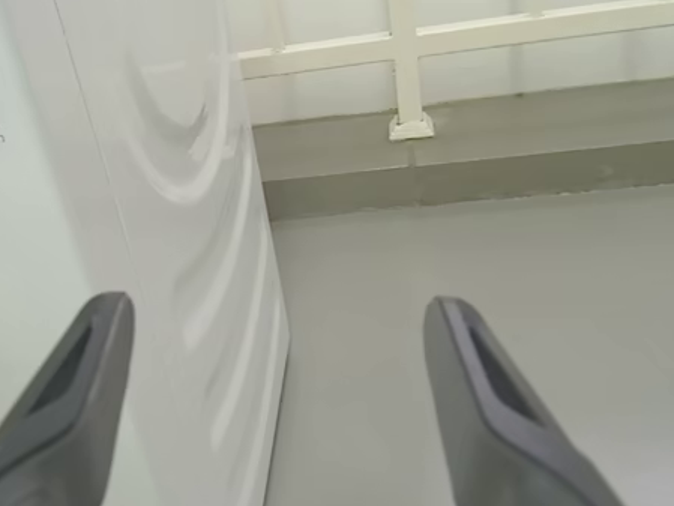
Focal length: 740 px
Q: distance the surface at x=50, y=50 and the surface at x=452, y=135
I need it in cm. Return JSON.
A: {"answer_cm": 88.8}
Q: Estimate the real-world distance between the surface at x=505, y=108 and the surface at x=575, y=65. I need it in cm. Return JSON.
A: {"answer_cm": 12.1}
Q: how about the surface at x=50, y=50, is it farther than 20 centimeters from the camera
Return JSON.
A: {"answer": true}
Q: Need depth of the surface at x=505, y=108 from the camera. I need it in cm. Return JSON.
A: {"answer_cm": 119.9}
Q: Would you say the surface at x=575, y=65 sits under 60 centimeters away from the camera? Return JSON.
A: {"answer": false}
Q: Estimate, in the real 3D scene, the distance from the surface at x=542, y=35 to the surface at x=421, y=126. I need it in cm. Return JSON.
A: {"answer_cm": 20.9}
